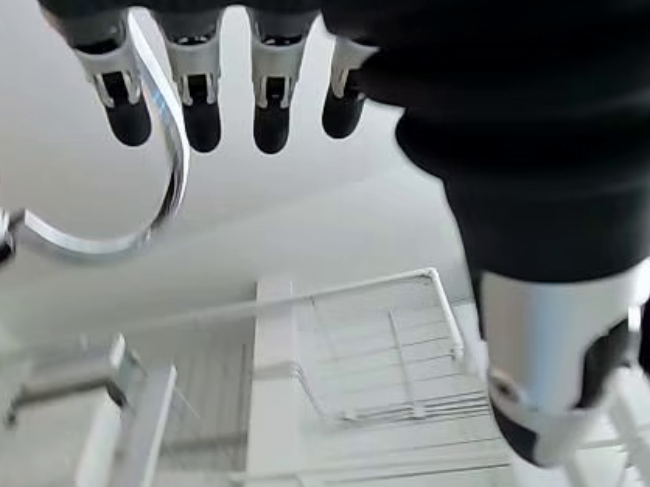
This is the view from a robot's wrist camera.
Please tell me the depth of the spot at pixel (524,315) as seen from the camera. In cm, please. It's roughly 9.2 centimetres from the lens.
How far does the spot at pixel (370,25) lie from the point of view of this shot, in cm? Close to 7.2 centimetres.
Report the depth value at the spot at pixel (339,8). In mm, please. It's about 74 millimetres away.
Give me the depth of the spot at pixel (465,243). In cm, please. It's about 8.8 centimetres away.
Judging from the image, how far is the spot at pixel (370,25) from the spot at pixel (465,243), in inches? Straight line: 1.5 inches.
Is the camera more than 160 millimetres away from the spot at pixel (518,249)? no
